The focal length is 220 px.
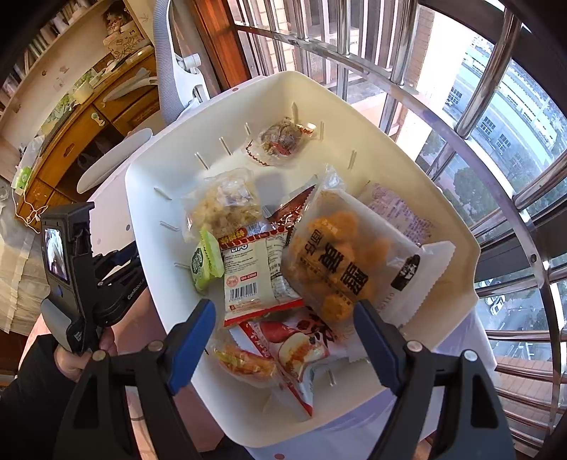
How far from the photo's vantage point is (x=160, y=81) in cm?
30.9

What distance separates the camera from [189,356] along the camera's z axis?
0.08m

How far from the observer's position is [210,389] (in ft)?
0.44

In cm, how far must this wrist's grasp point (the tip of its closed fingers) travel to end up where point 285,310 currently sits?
4.9

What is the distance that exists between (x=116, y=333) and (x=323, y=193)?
1.140 ft

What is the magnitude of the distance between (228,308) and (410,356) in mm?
146

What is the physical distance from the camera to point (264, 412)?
0.518ft

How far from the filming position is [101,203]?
320mm

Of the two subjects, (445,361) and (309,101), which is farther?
(309,101)

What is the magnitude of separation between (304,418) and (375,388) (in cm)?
5.6

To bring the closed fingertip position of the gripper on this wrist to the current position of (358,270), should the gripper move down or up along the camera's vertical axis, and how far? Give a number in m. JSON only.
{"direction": "up", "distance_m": 0.020}

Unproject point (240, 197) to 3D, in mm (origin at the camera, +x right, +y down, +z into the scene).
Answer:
(-43, -46, 209)

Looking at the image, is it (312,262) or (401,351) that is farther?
(312,262)

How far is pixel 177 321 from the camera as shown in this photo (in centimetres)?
15.6

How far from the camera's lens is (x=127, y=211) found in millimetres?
297

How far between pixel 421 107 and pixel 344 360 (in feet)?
1.07

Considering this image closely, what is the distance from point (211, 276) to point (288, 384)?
11.5 centimetres

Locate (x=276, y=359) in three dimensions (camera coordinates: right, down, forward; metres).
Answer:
(-0.006, 0.085, 0.143)

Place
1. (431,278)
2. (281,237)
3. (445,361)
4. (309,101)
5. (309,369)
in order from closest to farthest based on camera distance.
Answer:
(445,361), (431,278), (309,369), (281,237), (309,101)

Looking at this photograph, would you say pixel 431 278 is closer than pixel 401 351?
No

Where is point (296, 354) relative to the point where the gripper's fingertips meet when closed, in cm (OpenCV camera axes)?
(0.7, 4.0, 0.8)

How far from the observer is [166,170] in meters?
0.24

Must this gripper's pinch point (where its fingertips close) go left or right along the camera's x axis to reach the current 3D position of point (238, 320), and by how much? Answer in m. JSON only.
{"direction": "left", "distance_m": 0.039}

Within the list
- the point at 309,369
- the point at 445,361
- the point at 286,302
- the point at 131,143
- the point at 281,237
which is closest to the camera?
the point at 445,361

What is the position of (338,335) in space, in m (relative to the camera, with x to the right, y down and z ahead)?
(0.041, 0.070, 0.151)

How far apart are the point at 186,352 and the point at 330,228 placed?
0.12m

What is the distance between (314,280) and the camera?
158 mm
